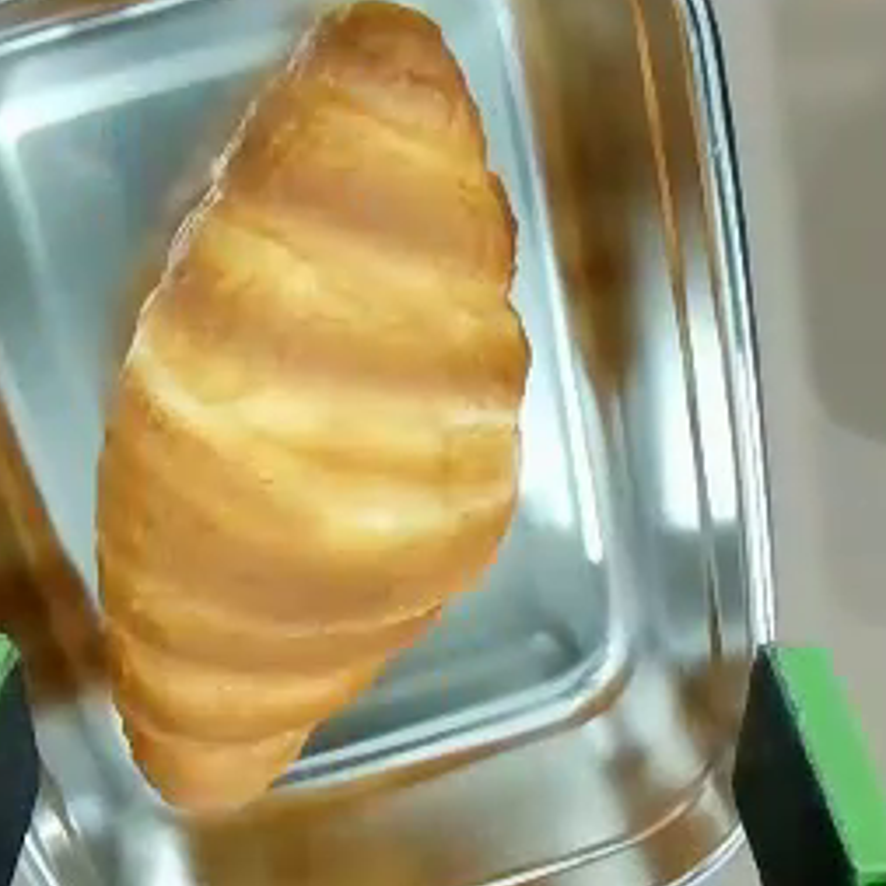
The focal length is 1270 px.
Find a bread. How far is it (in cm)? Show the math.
Location: (309, 421)
Endpoints: (117, 389), (514, 426)
Apparent span = √((514 − 117)² + (426 − 389)²) = 399 px
Actual span ≈ 6.1 cm
Distance = focal length × actual span ÷ apparent span = 1270 × 6.1 ÷ 399 = 19.4 cm
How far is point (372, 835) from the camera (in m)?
0.24
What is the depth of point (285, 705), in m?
0.21
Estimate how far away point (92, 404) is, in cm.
21.8
